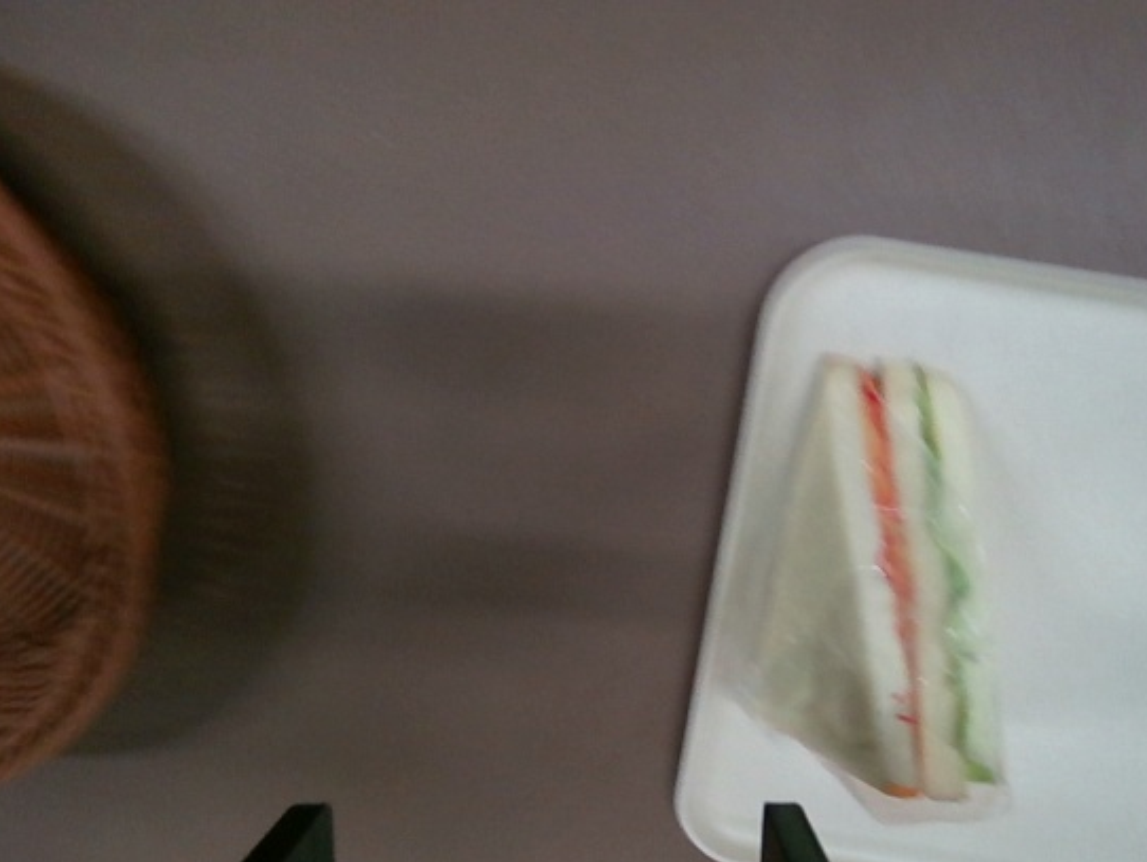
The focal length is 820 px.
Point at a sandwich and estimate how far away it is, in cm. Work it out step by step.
Position in the image: (872, 672)
Edge pixels: (879, 369), (879, 788)
Span in the image = 788 - 369 = 419 px
Physical span ≈ 15.6 cm
Depth = focal length × physical span / span in the image = 820 × 15.6 / 419 = 30.5 cm
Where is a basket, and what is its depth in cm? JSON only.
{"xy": [68, 541], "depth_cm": 34.1}
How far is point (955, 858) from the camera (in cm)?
36.3
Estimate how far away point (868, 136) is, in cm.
28.1
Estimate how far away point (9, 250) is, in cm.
26.0
